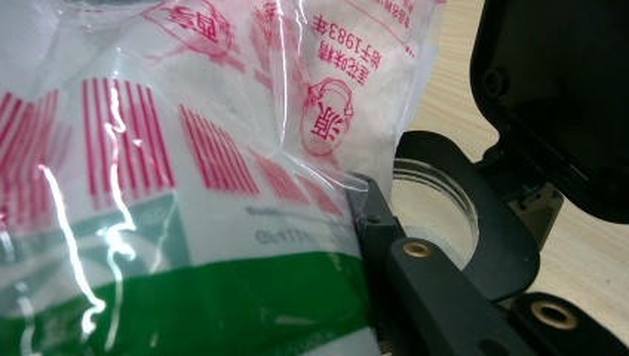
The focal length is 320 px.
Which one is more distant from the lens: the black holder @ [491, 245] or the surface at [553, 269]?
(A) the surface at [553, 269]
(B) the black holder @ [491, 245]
(A) the surface at [553, 269]
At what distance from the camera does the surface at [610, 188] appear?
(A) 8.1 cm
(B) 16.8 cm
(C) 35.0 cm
(A) 8.1 cm
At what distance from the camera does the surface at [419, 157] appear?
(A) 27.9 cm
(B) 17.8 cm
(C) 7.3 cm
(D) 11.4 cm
(D) 11.4 cm
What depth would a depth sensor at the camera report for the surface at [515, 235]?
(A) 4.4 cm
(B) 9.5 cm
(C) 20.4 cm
(B) 9.5 cm
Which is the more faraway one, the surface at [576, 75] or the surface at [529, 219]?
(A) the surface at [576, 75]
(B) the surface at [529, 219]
(B) the surface at [529, 219]
